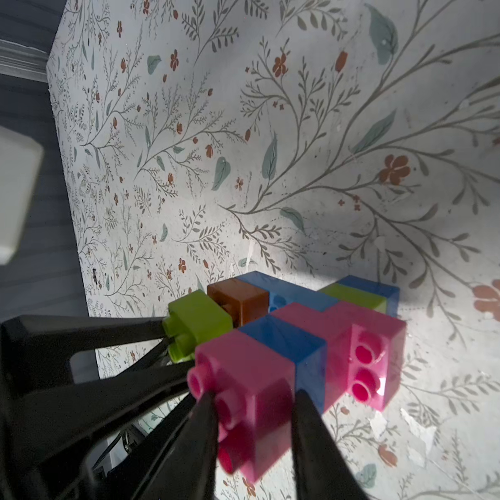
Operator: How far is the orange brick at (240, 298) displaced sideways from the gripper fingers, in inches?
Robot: left by 0.5 in
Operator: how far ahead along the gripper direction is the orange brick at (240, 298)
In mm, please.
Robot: about 58 mm
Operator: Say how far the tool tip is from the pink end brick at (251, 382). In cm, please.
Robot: about 1.7 cm
